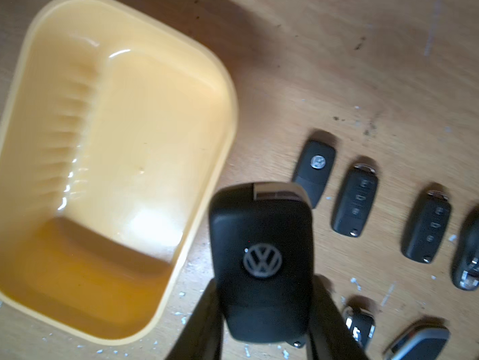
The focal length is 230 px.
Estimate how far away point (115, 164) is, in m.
0.235
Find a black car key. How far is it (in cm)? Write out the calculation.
Pixel: (425, 228)
Edges: (414, 260), (438, 191)
Apparent size = √((438 - 414)² + (260 - 191)²) = 73 px
Real size ≈ 7.0 cm
Distance from the camera = focal length × real size / apparent size = 230 × 7.0 / 73 = 22.1 cm
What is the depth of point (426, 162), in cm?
23.5
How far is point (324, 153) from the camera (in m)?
0.220
